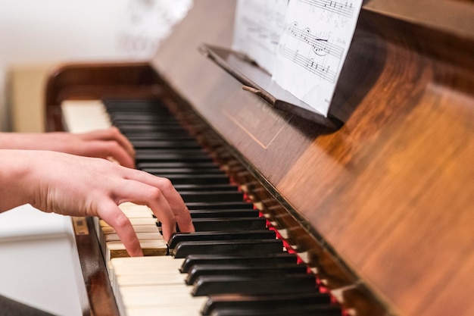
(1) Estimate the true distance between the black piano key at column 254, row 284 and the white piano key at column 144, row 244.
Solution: about 12.0 cm
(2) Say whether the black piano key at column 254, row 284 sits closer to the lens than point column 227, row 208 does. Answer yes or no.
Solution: yes
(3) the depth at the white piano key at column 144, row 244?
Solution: about 75.6 cm
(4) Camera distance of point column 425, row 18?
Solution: about 65.5 cm
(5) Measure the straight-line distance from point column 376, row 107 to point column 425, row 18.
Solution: about 9.9 cm
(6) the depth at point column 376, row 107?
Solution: about 73.4 cm
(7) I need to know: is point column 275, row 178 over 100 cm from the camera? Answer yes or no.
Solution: no
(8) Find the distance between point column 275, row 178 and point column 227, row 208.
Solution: about 6.2 cm
